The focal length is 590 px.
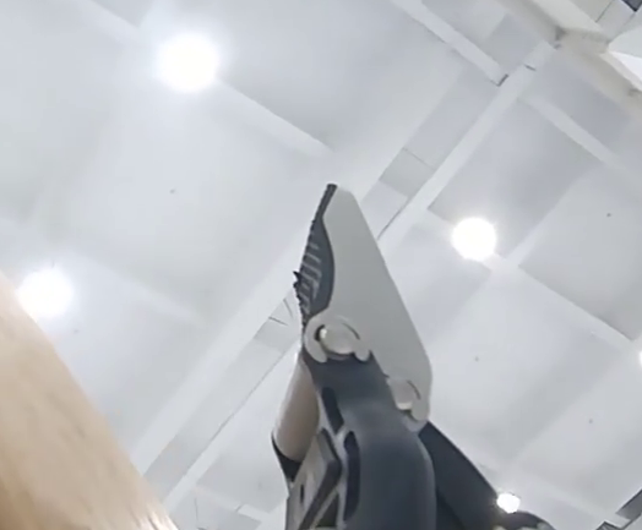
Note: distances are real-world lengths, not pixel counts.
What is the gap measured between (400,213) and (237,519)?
17.595 feet

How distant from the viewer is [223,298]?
749.1 cm

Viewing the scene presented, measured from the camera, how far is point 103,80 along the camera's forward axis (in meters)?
6.023

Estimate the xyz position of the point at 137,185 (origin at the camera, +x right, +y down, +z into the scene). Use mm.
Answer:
(-2100, -917, 6644)

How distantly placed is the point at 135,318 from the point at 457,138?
171.93 inches

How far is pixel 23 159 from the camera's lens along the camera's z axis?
622.5 cm

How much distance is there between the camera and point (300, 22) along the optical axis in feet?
20.094

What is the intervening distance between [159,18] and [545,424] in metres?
6.886

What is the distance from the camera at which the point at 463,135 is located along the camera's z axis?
6.700m

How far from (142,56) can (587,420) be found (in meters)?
7.095

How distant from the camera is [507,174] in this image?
696.8 centimetres

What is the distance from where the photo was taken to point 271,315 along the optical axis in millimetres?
7515

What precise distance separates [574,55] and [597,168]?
1.426 meters

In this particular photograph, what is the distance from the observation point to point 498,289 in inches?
297.44

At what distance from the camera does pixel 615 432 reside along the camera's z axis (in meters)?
8.735

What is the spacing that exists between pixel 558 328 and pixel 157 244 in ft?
15.864

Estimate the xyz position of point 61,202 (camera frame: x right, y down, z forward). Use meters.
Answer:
(-3.042, -0.715, 6.556)

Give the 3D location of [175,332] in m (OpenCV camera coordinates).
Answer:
(-1.850, 0.903, 7.611)
